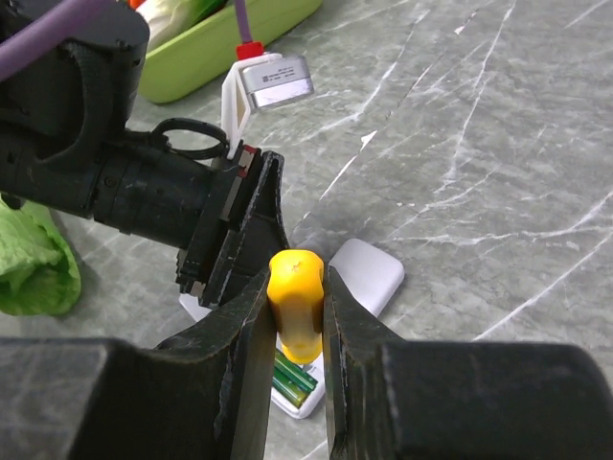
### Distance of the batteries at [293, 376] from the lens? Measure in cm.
~25.9cm

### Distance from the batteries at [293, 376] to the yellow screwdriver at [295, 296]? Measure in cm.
~16.7cm

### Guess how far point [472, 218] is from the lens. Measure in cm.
~30.6cm

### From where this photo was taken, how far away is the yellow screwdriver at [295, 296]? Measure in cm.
~11.4cm

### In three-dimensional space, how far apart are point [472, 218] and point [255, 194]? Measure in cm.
~18.5cm

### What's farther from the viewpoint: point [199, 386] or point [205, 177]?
point [205, 177]

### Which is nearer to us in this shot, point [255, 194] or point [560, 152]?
point [255, 194]

